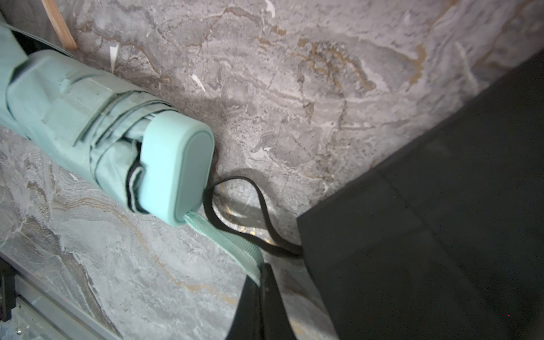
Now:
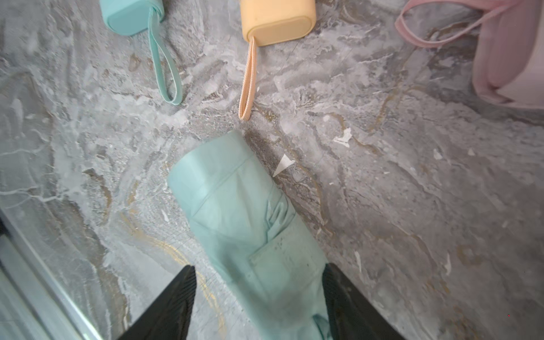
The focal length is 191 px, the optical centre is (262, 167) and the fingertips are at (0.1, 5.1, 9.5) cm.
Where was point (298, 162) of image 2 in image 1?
[120, 42]
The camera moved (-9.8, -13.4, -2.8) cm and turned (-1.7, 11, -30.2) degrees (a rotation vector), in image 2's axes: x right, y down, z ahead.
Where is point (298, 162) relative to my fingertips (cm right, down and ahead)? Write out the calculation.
Match in image 1: (120, 42)
Lens distortion: small
Corrected for the turn = (120, 42) rotated by (1.7, -11, 30.2) degrees = (156, -59)
Parallax in y = -59 - 162 = -221 px
Pixels from centre = -59 - 167 = -226 px
Depth = (focal length * move down - pixels from centre * move ahead) / parallax = (191 * (-13.4) - (-226) * (-2.8)) / (-221) = (-2559.4 - 632.8) / (-221) = -3192.2 / (-221) = 14.4 cm
Right of the camera = (x - centre x) * depth / focal length = (298 - 262) * 14.4 / 191 = 2.7 cm
Down from the camera = (y - centre y) * depth / focal length = (162 - 167) * 14.4 / 191 = -0.4 cm
From the fingertips = (right, down, depth) - fingertips = (2.7, -0.4, 14.4) - (0.1, 5.1, 9.5) = (2.6, -5.5, 4.9) cm
Between the fingers? no
